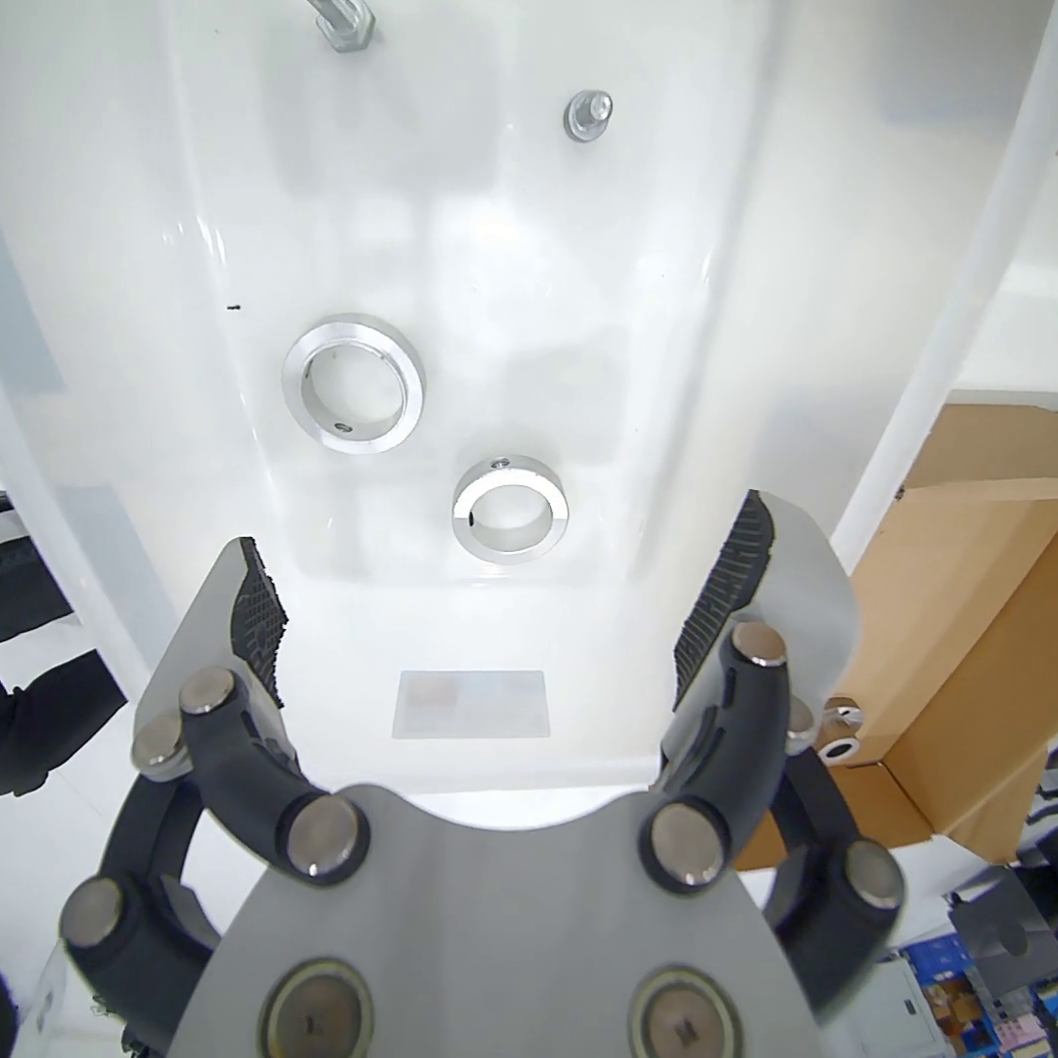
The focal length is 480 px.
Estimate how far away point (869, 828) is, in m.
0.343
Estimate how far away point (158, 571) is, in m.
0.230
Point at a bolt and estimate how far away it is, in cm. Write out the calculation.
Position in the image: (585, 113)
Edge pixels: (577, 140), (597, 89)
Size in pixels = √((597 − 577)² + (140 − 89)²) = 55 px
True size ≈ 1.5 cm
Depth = focal length × true size ÷ size in pixels = 480 × 1.5 ÷ 55 = 13.1 cm
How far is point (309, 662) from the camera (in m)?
0.274
